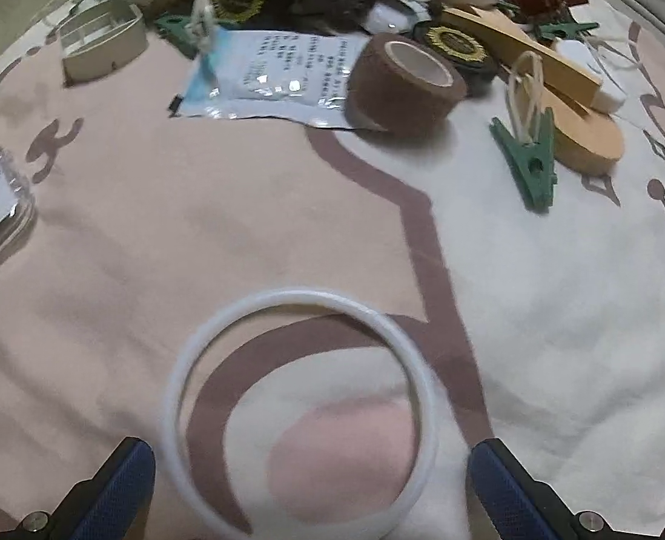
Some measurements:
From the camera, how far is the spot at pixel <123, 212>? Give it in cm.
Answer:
Maybe 12.2 cm.
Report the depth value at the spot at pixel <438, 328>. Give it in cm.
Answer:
The spot at pixel <438, 328> sits about 11.8 cm away.
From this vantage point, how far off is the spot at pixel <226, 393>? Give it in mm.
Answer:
Roughly 103 mm from the viewpoint.
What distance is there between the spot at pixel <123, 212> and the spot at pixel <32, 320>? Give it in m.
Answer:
Somewhere around 0.052 m.
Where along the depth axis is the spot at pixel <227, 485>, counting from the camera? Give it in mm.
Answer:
Roughly 92 mm from the viewpoint.
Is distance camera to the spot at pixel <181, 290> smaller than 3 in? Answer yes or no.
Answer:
no
